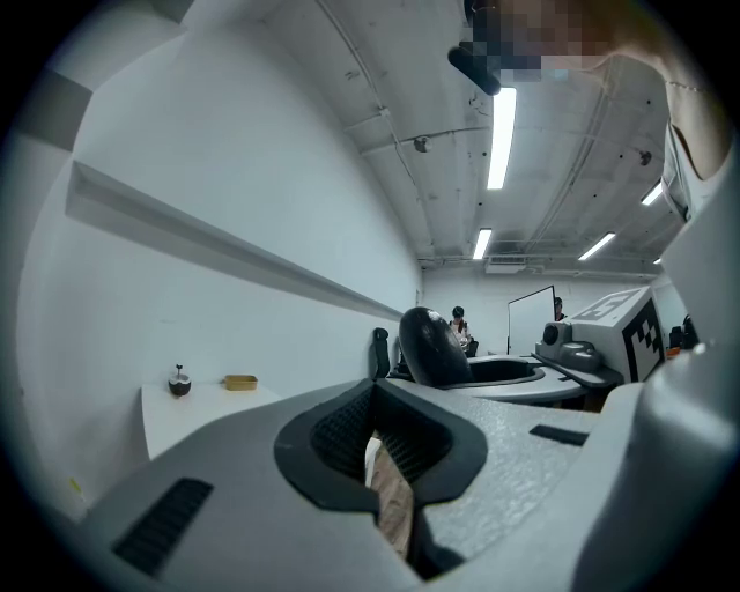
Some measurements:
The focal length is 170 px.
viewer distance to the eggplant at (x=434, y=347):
0.12 meters
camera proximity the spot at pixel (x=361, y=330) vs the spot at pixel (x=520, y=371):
the spot at pixel (x=520, y=371)
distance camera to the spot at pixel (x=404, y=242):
3.17 meters
